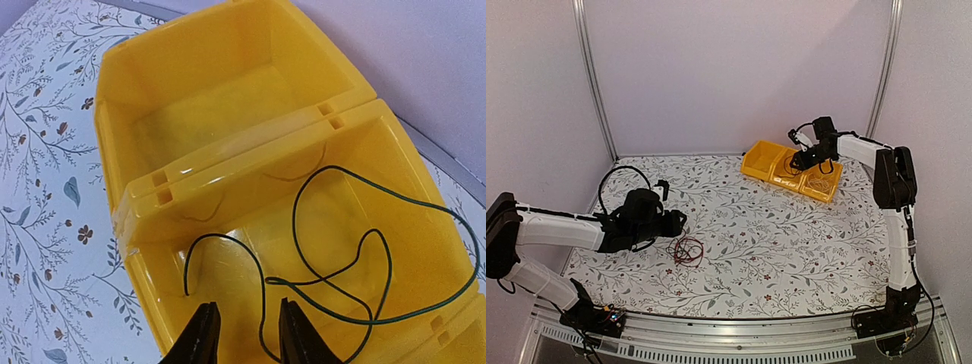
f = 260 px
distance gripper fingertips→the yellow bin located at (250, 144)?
My estimate: 0.073 meters.

